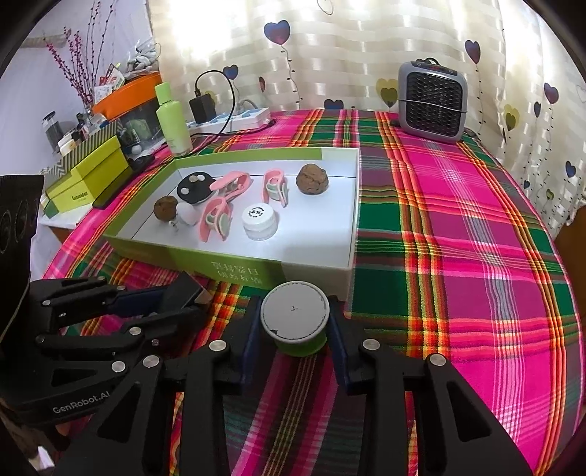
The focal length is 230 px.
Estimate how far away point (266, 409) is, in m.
0.10
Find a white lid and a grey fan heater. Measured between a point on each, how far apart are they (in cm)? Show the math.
White lid: at (296, 309), depth ≈ 10.6 cm
Grey fan heater: at (432, 91), depth ≈ 23.2 cm
Difference across the image ≈ 34.0 cm
Depth difference = 23.2 - 10.6 = 12.6 cm
Straight-line distance = √(difference across the image² + depth difference²) = √(34.0² + 12.6²) = 36.3 cm
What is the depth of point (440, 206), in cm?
18.4
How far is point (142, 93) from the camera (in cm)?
40.0
